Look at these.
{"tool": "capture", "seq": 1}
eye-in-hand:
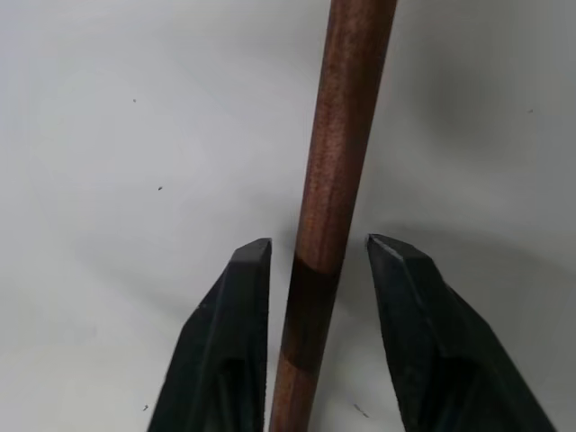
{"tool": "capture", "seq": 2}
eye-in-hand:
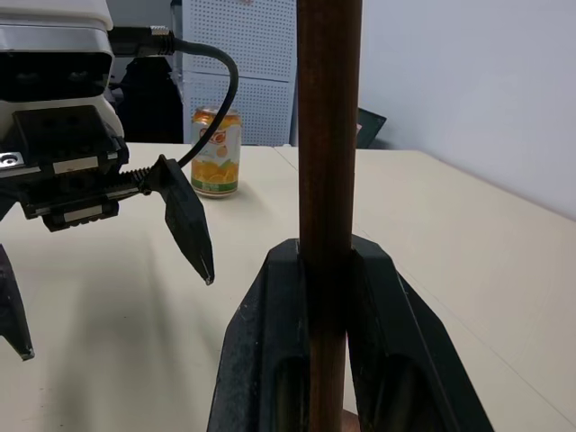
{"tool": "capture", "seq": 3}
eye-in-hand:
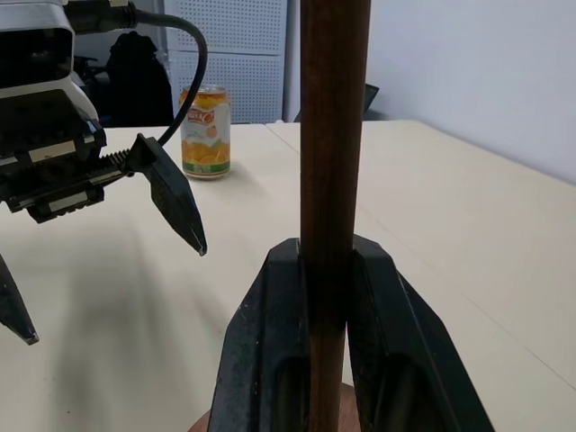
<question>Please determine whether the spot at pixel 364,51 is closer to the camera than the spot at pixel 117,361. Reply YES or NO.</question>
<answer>YES</answer>
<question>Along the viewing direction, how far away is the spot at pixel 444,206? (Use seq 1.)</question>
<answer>10.2 cm</answer>
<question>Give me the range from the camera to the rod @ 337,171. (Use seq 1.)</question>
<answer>7.8 cm</answer>
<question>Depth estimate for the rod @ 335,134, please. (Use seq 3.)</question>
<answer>7.0 cm</answer>
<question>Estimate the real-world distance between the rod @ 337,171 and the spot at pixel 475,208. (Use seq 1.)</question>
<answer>5.0 cm</answer>
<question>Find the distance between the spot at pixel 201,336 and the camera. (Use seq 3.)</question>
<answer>24.0 cm</answer>
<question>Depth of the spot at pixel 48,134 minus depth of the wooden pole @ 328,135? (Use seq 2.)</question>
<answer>8.1 cm</answer>
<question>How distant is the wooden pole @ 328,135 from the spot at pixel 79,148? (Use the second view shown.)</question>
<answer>13.3 cm</answer>
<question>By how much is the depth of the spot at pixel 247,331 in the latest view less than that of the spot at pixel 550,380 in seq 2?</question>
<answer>19.6 cm</answer>
